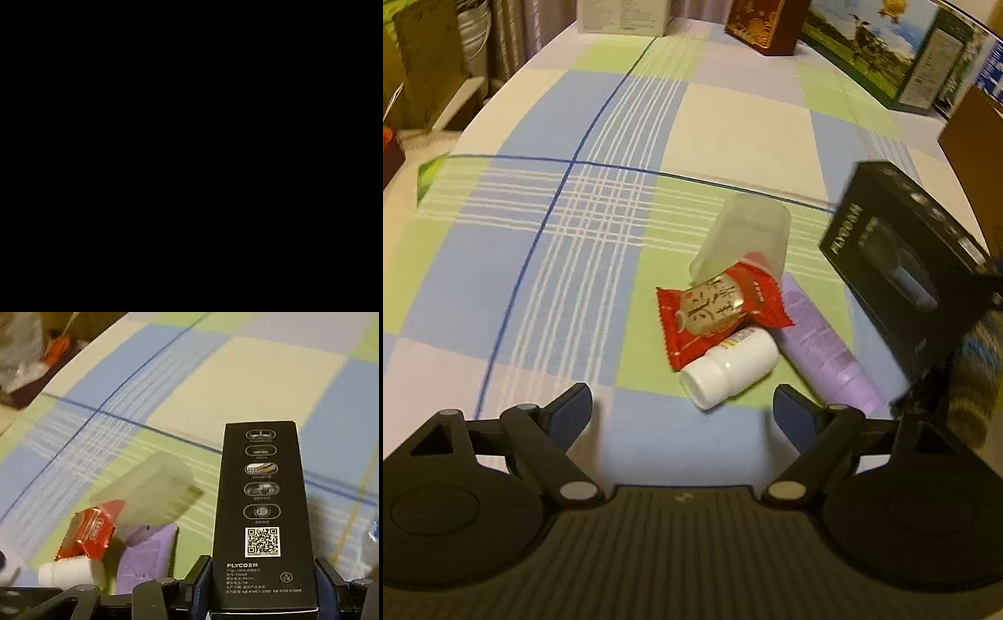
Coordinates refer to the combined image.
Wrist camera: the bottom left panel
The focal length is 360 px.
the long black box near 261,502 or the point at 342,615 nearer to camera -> point at 342,615
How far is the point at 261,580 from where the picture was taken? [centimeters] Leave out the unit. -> 12.1
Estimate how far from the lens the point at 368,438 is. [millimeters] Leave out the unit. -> 274
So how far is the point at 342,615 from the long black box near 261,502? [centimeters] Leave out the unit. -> 6.9
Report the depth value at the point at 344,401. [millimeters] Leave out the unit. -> 306
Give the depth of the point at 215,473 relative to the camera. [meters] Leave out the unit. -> 0.292
